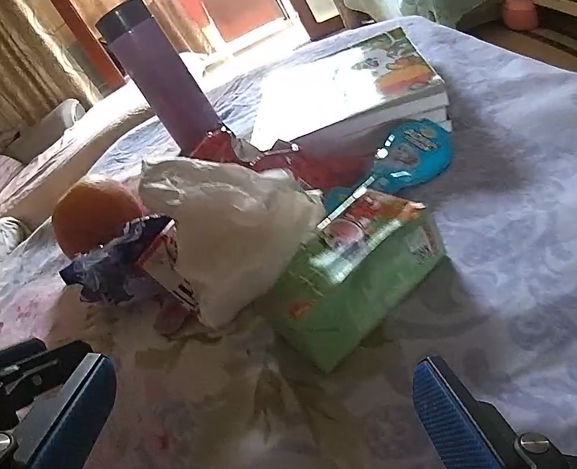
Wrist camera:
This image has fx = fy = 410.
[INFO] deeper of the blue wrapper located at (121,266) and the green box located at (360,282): the blue wrapper
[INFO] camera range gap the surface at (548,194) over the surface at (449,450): 3.6 inches
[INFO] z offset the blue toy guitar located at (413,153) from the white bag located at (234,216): 3.1 inches
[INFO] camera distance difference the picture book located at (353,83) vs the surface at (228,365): 5.0 inches
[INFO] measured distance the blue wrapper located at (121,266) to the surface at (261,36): 119.0 inches
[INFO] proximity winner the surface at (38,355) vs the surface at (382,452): the surface at (382,452)
